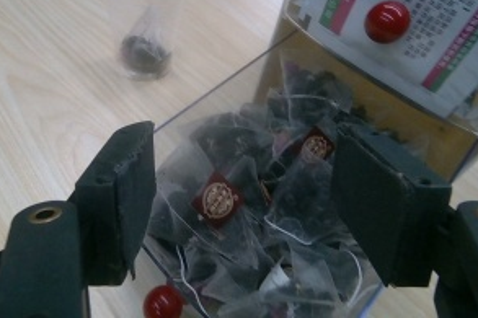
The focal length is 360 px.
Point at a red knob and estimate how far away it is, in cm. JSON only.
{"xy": [389, 18], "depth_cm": 14.3}
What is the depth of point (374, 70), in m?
0.17
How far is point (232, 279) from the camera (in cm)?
15.0
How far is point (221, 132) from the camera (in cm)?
20.5
